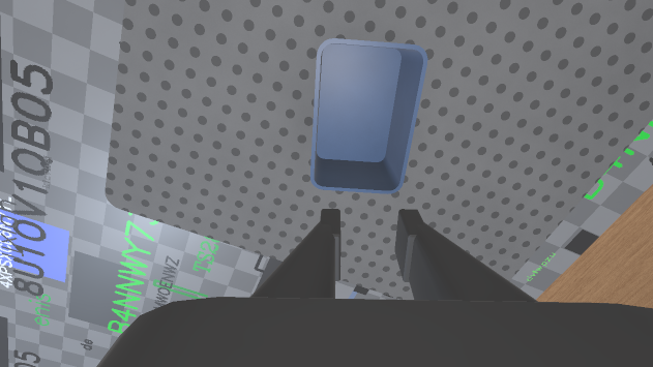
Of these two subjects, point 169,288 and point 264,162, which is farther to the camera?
point 169,288

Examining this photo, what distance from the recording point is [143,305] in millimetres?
320

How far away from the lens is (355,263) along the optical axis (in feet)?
0.965

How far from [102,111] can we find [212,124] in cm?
8.5

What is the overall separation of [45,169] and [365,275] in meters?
0.304

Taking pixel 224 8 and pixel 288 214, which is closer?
pixel 224 8

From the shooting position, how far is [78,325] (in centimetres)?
33.2

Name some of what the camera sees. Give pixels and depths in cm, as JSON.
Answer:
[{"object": "bin", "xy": [364, 114], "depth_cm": 22.9}]

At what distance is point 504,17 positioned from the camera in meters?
0.204

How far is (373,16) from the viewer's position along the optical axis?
204mm

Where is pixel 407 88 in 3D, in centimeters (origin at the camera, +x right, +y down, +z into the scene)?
(5.2, -6.2, 19.3)

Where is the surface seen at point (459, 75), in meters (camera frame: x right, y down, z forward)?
(0.099, -0.079, 0.220)

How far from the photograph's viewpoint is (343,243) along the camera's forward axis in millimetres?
284

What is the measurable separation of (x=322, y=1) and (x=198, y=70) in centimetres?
10.2

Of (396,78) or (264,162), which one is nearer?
(396,78)

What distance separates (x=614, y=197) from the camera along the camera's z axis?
0.264 meters

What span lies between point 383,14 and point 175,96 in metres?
0.164

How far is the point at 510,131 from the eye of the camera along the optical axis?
9.37 inches
